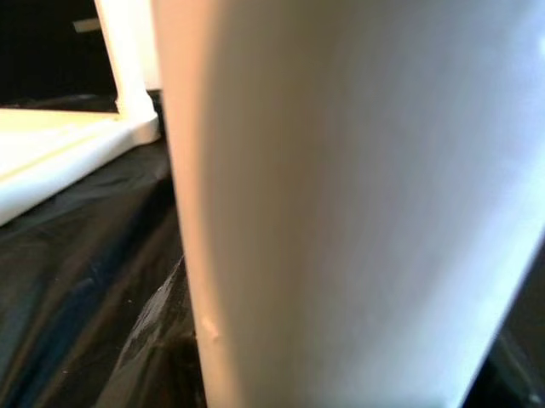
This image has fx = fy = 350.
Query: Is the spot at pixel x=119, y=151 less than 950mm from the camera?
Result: yes
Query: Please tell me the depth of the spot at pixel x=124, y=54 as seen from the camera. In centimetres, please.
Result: 45.2
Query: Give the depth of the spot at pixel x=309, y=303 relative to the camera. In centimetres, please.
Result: 5.1
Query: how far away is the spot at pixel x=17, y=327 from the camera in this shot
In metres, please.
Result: 0.180
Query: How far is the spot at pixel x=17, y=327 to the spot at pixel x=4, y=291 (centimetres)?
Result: 3.8
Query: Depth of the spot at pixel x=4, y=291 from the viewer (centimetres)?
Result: 20.5
